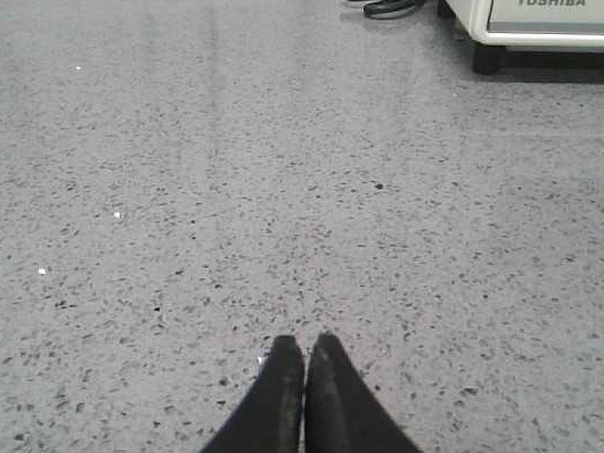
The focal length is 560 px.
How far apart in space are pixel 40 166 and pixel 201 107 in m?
0.10

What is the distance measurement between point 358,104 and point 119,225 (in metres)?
0.17

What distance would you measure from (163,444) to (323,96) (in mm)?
248

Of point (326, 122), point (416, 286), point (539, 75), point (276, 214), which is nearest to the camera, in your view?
point (416, 286)

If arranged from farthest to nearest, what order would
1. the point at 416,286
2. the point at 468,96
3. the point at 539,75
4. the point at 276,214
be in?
the point at 539,75
the point at 468,96
the point at 276,214
the point at 416,286

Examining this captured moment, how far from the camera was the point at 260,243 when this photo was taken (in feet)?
0.74

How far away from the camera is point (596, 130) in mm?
309

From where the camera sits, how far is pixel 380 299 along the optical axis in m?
0.20

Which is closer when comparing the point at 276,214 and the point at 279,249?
the point at 279,249

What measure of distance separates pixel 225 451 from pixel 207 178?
20.3 centimetres

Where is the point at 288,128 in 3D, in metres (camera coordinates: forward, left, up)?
(0.312, 0.007, 0.055)

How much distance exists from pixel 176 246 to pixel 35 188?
8.3cm

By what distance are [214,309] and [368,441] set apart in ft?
0.41

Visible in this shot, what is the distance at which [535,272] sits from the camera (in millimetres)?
210

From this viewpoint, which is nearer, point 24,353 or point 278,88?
point 24,353

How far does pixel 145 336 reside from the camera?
0.18 metres

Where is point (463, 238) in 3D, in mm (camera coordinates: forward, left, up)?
(227, -65, -5)

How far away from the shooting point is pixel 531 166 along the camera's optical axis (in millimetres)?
276

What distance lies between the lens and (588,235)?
0.23 m

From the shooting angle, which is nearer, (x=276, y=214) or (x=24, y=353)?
(x=24, y=353)

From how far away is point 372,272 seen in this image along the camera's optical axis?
21.0 cm

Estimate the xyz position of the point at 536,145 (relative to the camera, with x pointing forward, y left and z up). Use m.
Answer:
(0.295, -0.123, 0.043)

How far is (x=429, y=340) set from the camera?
0.18 metres
